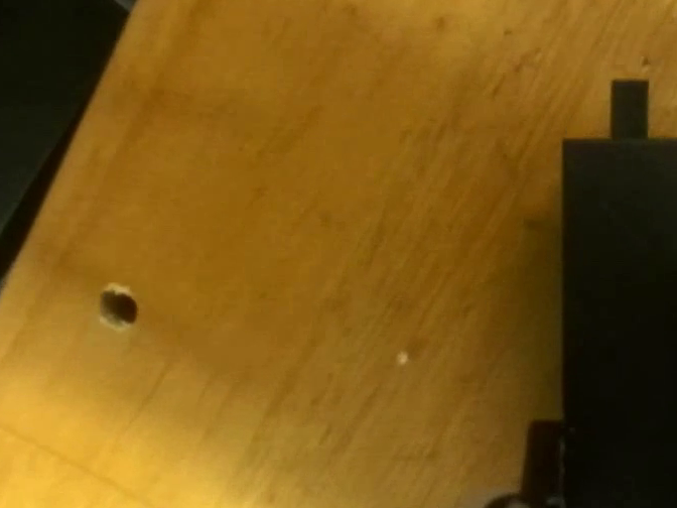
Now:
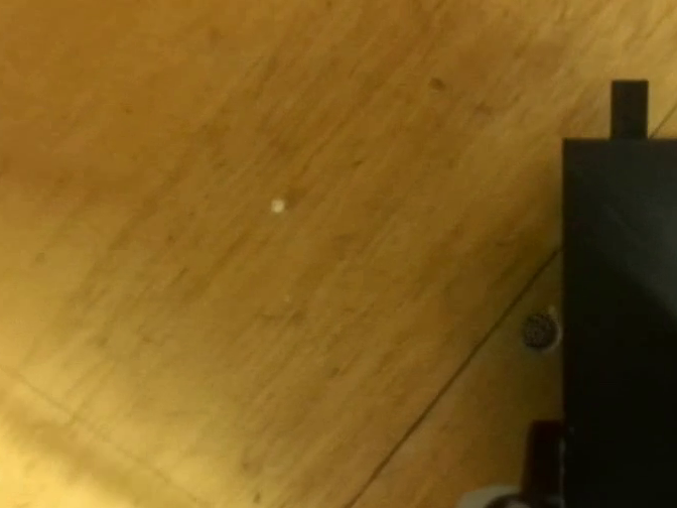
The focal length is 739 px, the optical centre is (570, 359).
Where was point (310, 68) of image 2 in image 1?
[413, 230]
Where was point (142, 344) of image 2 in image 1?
[304, 495]
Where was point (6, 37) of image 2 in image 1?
[155, 250]
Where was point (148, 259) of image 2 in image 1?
[298, 422]
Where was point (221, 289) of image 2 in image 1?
[363, 439]
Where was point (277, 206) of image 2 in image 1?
[402, 358]
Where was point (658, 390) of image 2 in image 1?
moved
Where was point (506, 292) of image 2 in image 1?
hidden
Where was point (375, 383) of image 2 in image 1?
hidden
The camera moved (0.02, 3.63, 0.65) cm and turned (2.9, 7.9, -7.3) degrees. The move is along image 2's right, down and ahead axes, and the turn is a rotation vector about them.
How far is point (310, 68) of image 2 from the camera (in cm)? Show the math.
In image 1: (413, 230)
Lens distortion: small
Without the rotation = (413, 230) rotated by (-2.9, -7.9, 7.3) degrees = (321, 238)
Parallax in y = 238 − 68 = 170 px
Pixels from centre = 238 − 359 = -121 px
Depth = (focal length × move down − pixels from centre × move ahead) / parallax = (739 × 3.63 − (-121) × 0.65) / 170 = (2682.57 − (-78.65)) / 170 = 2761.22 / 170 = 16.2 cm
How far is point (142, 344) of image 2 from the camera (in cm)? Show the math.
In image 1: (304, 495)
Lens distortion: small
Without the rotation = (304, 495) rotated by (-2.9, -7.9, 7.3) degrees = (160, 500)
Parallax in y = 500 − 344 = 156 px
Pixels from centre = 500 − 359 = 141 px
Depth = (focal length × move down − pixels from centre × move ahead) / parallax = (739 × 3.63 − 141 × 0.65) / 156 = (2682.57 − 91.65) / 156 = 2590.92 / 156 = 16.6 cm
